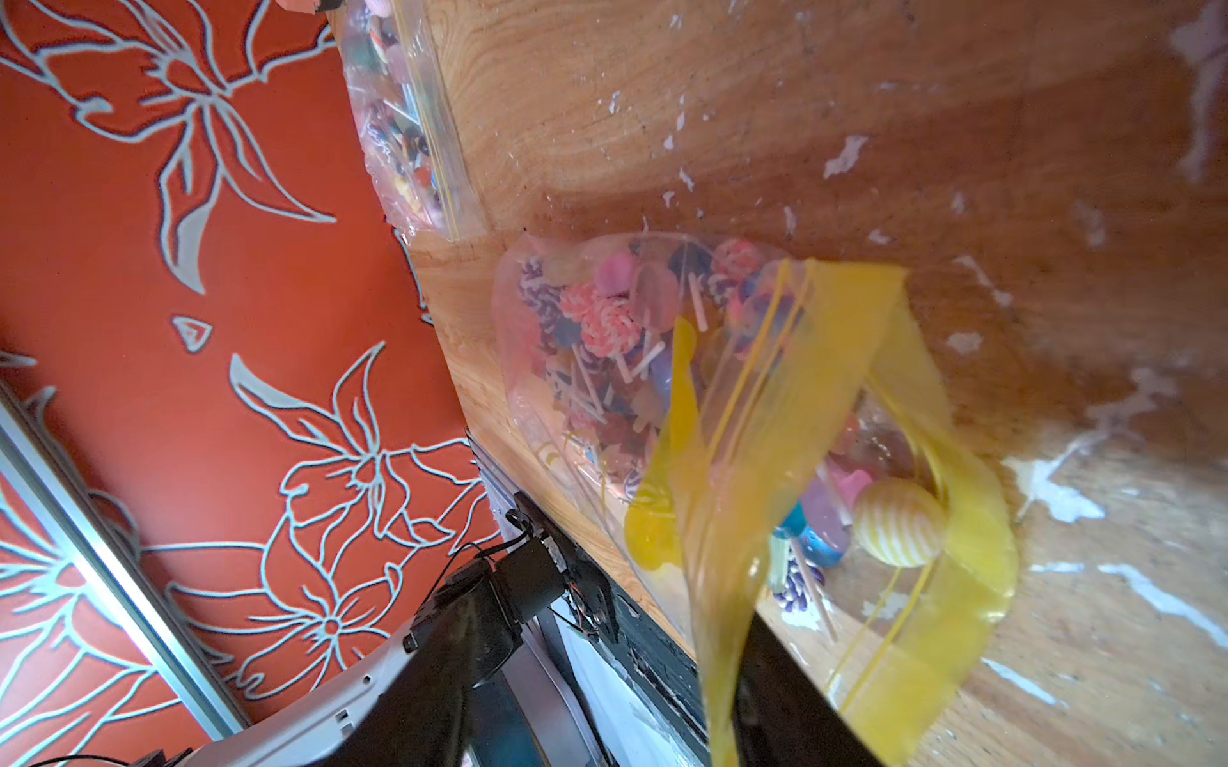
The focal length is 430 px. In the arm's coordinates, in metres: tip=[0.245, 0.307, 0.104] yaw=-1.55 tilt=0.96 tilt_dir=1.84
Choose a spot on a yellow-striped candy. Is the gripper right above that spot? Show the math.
Yellow-striped candy: pixel (897, 512)
Where the gripper would land: (830, 440)
Gap right in the image ≈ 0.025 m
Gap up in the image ≈ -0.001 m
Image right, in the arm's axes = (cos(yaw), sin(yaw)) = (cos(-1.55), sin(-1.55)) = (0.021, -1.000)
Image up, in the arm's axes = (-sin(yaw), cos(yaw)) = (1.000, 0.021)
Move = gap right × image right + gap up × image up = 0.025 × (0.021, -1.000) + (-0.001) × (1.000, 0.021) = (0.000, -0.025) m
Goal = tip + move = (0.245, 0.307) + (0.000, -0.025) = (0.245, 0.282) m
Length of the move = √(0.000² + (-0.025)²) = 0.025 m
Lined up (within 0.02 m)? 0.025 ≥ 0.02, so no
